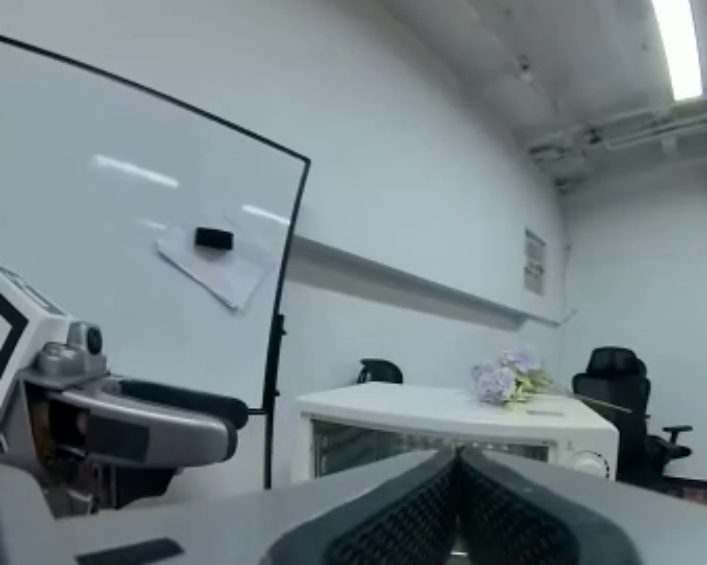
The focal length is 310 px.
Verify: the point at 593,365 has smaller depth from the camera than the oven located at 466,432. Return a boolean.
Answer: False
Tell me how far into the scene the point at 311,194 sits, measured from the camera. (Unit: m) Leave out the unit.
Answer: 1.33
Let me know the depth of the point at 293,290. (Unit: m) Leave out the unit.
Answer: 1.41
